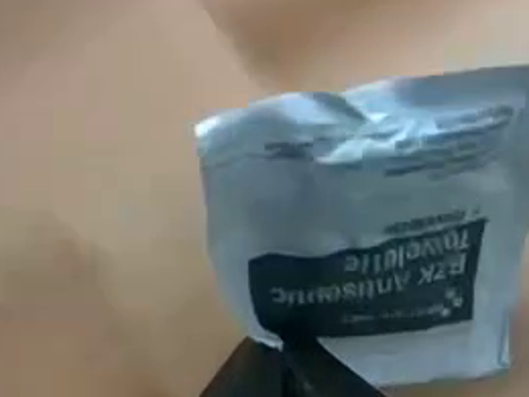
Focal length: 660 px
From where the picture was taken, the packet at pixel [375, 184] is about 0.08 m away.
In real life, the dark label at pixel [389, 288] is about 0.03 m long.
In this image, the depth of the dark label at pixel [389, 288] is roughly 0.09 m.
